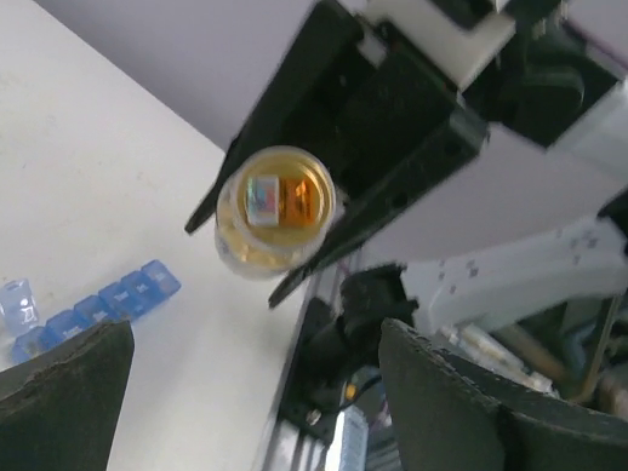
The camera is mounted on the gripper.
In a straight line, how far is the bottle @ [274, 214] from the fingertips? -> 4.9 centimetres.
